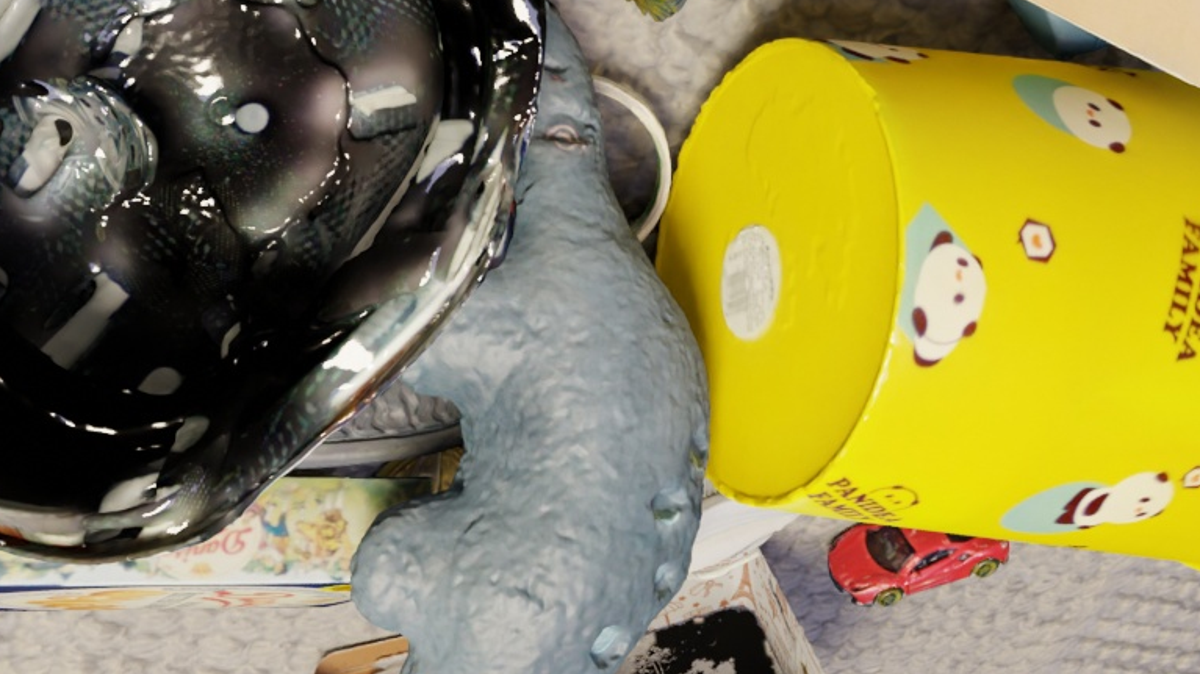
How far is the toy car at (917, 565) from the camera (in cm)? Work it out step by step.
Endpoints: (829, 546), (1005, 562)
Physical span ≈ 10.4 cm
Span in the image = sqrt((1005 - 829)^2 + (562 - 546)^2) = 177 px
Focal length ≈ 1440 px
Distance = focal length * physical span / span in the image = 1440 * 10.4 / 177 = 84.6 cm
